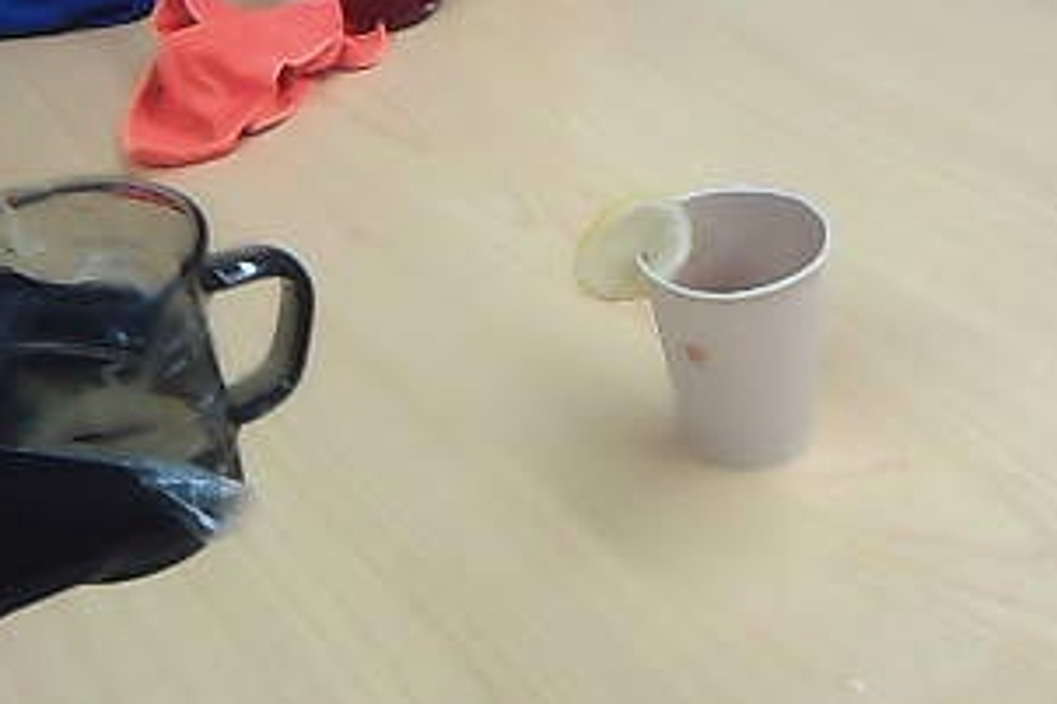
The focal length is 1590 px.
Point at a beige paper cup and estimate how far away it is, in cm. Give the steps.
Position in the image: (743, 302)
Edge pixels: (722, 462), (744, 187)
Span in pixels = √((744 − 722)² + (462 − 187)²) = 276 px
True span ≈ 10.8 cm
Depth = focal length × true span / span in pixels = 1590 × 10.8 / 276 = 62.2 cm
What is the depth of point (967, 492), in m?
0.604
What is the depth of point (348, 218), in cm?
83.9
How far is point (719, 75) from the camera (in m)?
0.902
